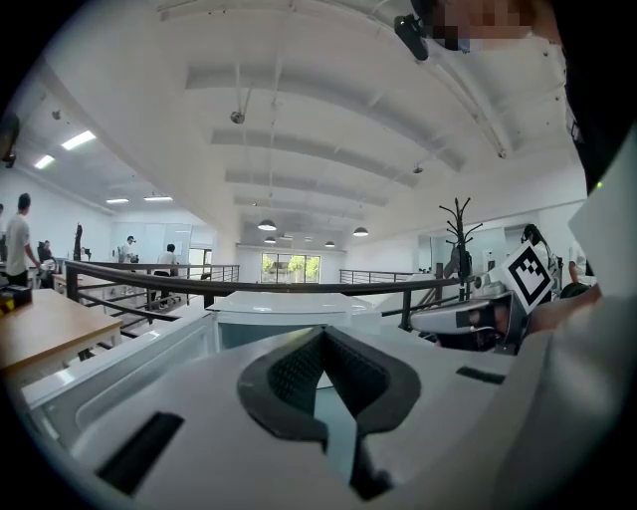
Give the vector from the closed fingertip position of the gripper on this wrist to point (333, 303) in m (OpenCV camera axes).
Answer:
(0.037, 0.110, 0.365)

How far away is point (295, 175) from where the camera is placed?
398.0 centimetres

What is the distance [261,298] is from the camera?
0.466m

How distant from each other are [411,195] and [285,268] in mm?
5240

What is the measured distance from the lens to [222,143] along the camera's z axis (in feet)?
8.116

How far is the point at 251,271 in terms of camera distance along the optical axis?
5495 mm

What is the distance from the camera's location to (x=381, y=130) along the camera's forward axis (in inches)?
94.50

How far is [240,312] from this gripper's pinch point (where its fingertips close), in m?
0.303

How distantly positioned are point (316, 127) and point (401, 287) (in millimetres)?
3212

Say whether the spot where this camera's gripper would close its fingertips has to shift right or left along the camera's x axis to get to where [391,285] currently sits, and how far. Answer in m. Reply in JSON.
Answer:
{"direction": "right", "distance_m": 0.518}

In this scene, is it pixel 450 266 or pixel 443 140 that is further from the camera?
pixel 443 140

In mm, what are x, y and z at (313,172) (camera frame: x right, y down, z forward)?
(-199, -2228, 3864)

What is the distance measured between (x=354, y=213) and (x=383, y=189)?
1.529 metres

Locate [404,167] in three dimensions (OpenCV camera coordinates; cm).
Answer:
(226.2, -229.6, 341.0)

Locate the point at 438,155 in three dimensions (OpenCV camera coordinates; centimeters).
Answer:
(274.6, -226.7, 259.1)

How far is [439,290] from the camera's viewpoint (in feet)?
10.710

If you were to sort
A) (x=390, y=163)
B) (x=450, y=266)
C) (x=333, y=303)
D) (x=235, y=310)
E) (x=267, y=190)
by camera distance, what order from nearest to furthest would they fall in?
(x=235, y=310), (x=333, y=303), (x=450, y=266), (x=390, y=163), (x=267, y=190)

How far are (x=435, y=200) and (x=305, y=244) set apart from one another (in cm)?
486.0

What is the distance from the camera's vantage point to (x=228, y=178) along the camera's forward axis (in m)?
3.689

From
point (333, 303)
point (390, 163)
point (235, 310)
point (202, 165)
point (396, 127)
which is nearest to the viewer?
point (235, 310)

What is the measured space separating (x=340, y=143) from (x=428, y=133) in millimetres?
1896

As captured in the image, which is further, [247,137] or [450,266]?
[247,137]

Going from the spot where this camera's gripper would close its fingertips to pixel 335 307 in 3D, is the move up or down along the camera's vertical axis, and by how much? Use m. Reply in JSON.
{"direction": "down", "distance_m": 0.106}

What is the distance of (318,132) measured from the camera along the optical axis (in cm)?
263.9

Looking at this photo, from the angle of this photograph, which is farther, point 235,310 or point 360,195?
point 360,195

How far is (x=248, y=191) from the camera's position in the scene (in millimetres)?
4371

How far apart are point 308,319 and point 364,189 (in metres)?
4.937
